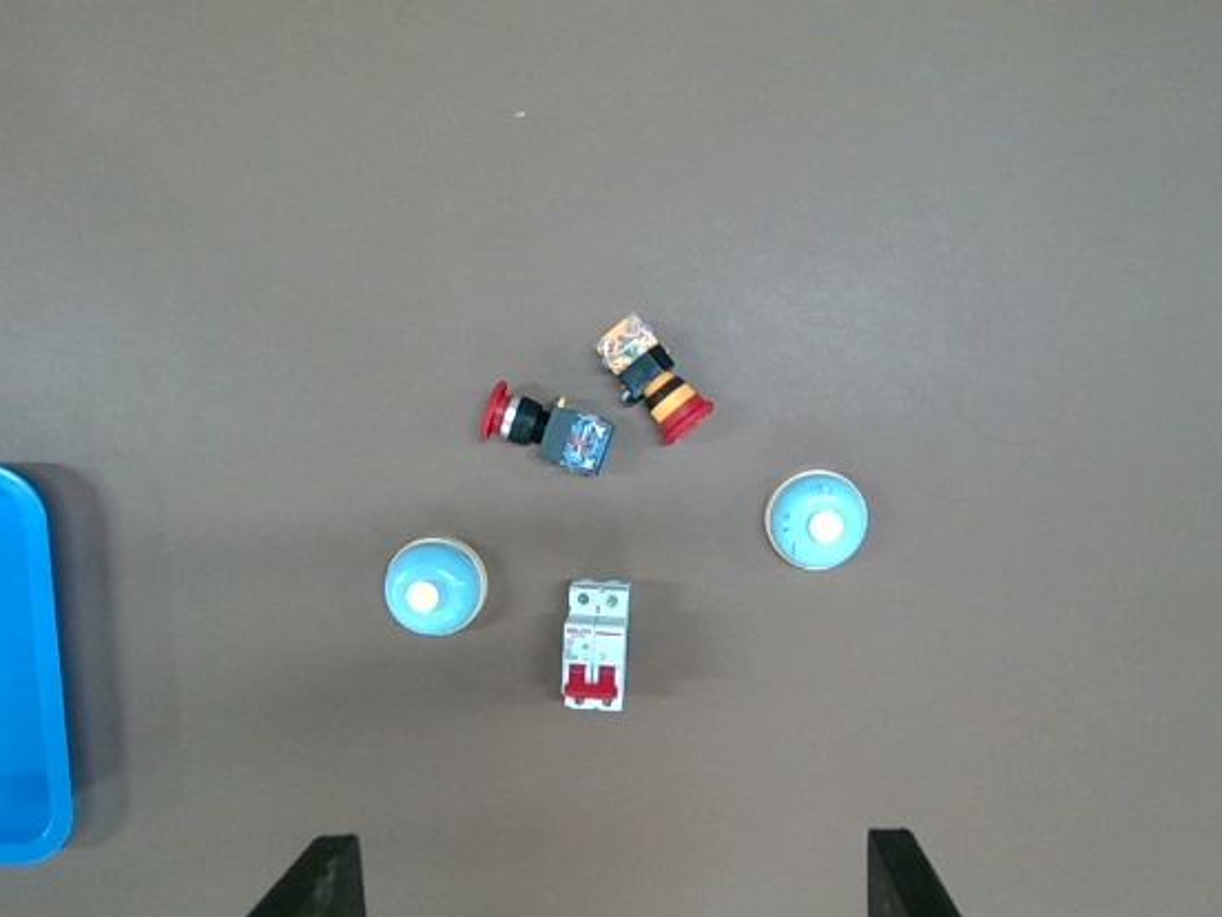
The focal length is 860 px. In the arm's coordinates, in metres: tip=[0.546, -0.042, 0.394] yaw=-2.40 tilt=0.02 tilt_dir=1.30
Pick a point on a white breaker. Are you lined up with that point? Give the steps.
White breaker: pixel (594, 632)
Spot straight below the gripper: (661, 548)
Offset right in the picture: about -0.038 m
Offset up in the picture: about -0.040 m
Picture right, in the arm's axes = (cos(yaw), sin(yaw)) = (cos(-2.40), sin(-2.40)) = (-0.737, -0.675)
Picture up, in the arm's axes = (-sin(yaw), cos(yaw)) = (0.675, -0.737)
Move = offset right * picture right + offset up * picture up = -0.038 * (-0.737, -0.675) + (-0.040) * (0.675, -0.737) = (0.001, 0.055) m
New position = tip + move = (0.546, -0.042) + (0.001, 0.055) = (0.547, 0.013) m
Distance to move = sqrt(0.001^2 + 0.055^2) = 0.055 m
Lined up (within 0.02 m)? 0.055 >= 0.02, so no
